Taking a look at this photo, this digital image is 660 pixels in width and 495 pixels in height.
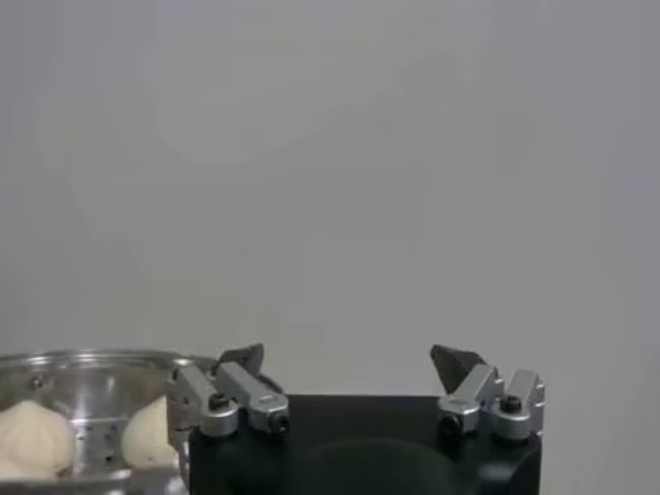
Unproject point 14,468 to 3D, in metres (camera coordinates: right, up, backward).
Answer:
(-0.239, -0.167, -0.331)

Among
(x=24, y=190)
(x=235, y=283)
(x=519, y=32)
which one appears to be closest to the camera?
(x=519, y=32)

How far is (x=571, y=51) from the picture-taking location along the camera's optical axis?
0.517m

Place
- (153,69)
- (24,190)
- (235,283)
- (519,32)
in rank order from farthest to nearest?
(24,190), (153,69), (235,283), (519,32)

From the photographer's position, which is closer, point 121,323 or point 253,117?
point 253,117

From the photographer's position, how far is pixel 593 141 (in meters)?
0.501

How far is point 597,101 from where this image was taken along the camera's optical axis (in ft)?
1.655

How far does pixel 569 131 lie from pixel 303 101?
34.7cm

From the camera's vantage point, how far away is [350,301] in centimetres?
58.0

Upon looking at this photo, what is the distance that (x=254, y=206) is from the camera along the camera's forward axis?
661mm

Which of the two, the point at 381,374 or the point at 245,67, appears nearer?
the point at 381,374

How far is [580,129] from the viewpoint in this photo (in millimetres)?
505

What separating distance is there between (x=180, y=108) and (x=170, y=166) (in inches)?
3.86

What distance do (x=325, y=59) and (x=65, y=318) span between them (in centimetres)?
67.0

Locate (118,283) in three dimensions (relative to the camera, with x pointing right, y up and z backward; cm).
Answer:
(-37.2, -6.3, -77.9)

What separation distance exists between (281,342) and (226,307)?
10.9cm

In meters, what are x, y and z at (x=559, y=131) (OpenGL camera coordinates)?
(0.263, 0.133, -0.511)

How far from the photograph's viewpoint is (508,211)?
0.512 metres

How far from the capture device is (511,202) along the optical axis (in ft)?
1.681

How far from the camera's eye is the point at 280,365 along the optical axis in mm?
623

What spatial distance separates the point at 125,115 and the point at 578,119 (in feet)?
2.361

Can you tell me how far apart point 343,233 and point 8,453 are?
0.408 meters

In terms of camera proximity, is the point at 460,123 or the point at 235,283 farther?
the point at 235,283
